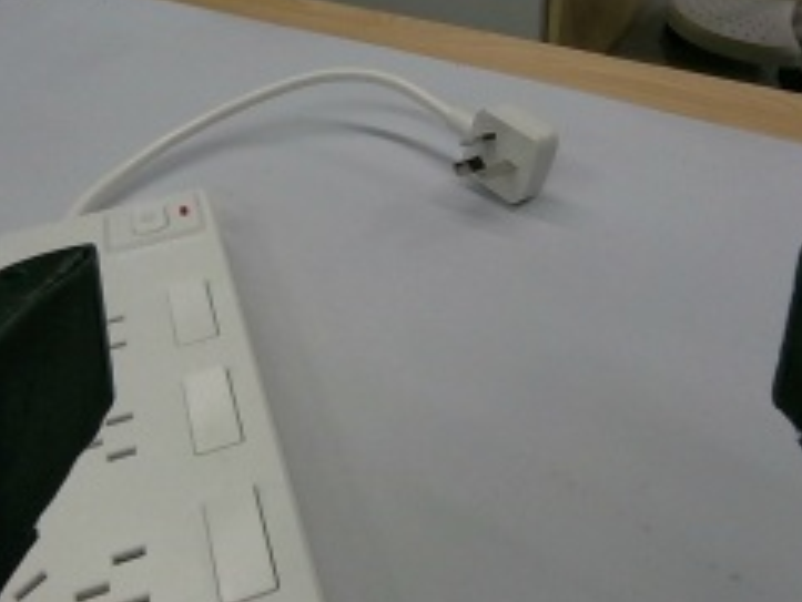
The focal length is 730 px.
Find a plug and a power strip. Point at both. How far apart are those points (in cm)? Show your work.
Plug: at (510, 148), depth ≈ 31.0 cm
Power strip: at (171, 543), depth ≈ 17.8 cm
Difference across the image ≈ 15.5 cm
Depth difference = 31.0 − 17.8 = 13.2 cm
Straight-line distance = √(difference across the image² + depth difference²) = √(15.5² + 13.2²) = 20.4 cm
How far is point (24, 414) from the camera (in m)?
0.074
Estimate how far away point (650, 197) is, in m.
0.322
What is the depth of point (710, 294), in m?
0.271
